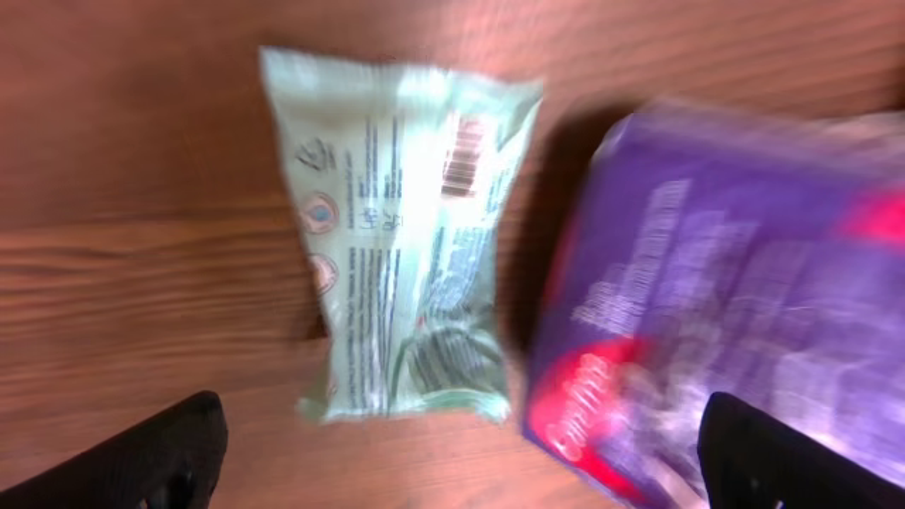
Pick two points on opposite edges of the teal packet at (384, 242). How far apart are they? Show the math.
Actual span ~ 11.8 cm
Edge pixels: (367, 416), (402, 66)
Apparent span = sqrt((402 - 367)**2 + (416 - 66)**2) = 352 px
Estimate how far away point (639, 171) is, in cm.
12.4
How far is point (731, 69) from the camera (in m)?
0.164
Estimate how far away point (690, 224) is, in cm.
11.7
